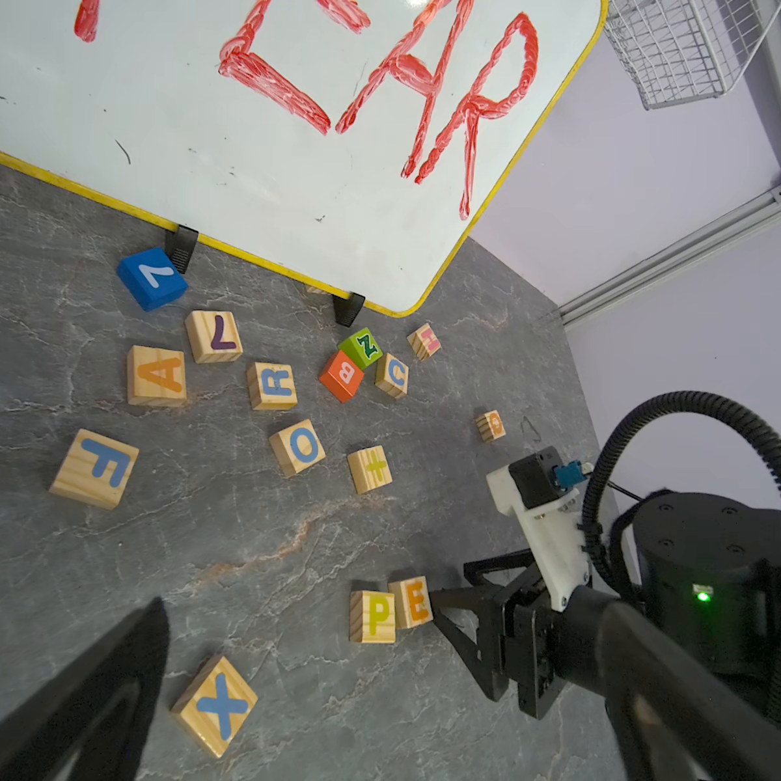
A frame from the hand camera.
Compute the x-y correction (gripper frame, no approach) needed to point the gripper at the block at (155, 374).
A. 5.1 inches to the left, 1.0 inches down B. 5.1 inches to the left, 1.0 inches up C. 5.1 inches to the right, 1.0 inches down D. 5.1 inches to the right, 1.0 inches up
A

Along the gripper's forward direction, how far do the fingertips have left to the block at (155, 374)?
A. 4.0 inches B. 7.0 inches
B

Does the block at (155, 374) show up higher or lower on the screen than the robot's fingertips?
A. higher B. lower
A

